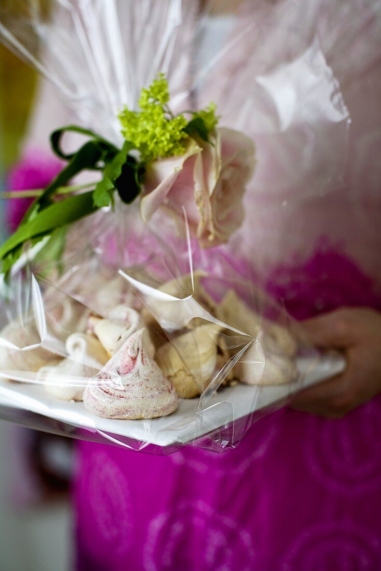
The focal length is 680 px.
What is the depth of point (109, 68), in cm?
51.6
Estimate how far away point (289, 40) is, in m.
0.527
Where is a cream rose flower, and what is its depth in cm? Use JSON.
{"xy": [203, 184], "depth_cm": 40.5}
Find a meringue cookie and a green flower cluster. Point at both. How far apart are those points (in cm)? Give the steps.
Meringue cookie: pixel (131, 384), depth ≈ 36.4 cm
Green flower cluster: pixel (162, 124), depth ≈ 40.1 cm
Difference in the image plane ≈ 15.0 cm
Depth difference = 40.1 − 36.4 = 3.7 cm
Distance = √(difference in the image plane² + depth difference²) = √(15.0² + 3.7²) = 15.4 cm
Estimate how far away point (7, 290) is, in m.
0.460
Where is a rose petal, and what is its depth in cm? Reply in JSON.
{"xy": [163, 180], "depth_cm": 40.0}
